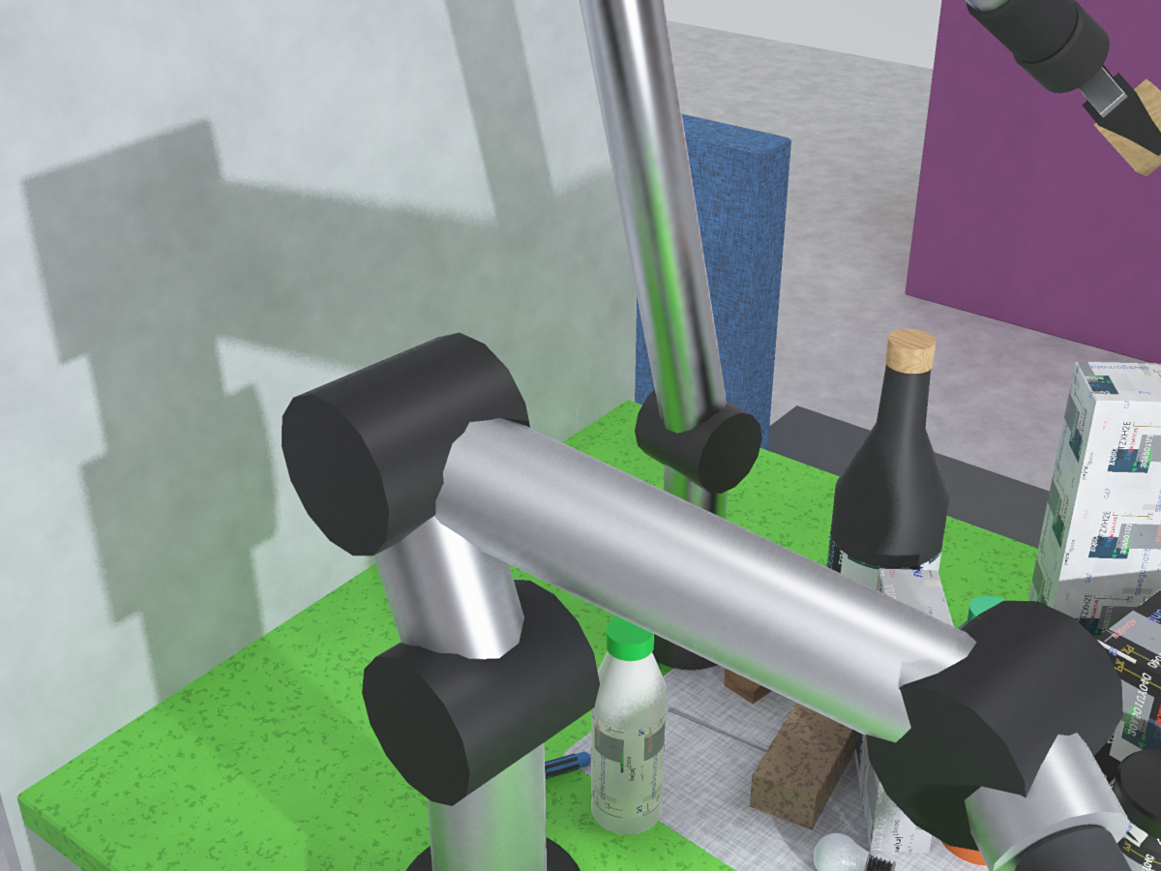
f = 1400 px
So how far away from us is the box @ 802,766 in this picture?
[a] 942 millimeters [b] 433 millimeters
[a] 942 millimeters
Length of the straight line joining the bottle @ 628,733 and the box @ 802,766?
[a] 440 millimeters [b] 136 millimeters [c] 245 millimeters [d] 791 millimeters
[b] 136 millimeters
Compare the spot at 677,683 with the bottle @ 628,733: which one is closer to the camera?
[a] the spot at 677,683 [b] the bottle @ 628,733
[b] the bottle @ 628,733
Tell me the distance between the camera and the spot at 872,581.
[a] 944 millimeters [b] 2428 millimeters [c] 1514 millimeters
[a] 944 millimeters
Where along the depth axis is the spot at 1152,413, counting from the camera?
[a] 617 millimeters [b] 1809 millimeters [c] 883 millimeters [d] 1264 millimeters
[c] 883 millimeters
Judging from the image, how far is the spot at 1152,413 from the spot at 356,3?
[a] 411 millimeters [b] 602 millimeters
[b] 602 millimeters
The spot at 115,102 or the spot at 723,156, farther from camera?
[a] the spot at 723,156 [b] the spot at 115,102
[a] the spot at 723,156
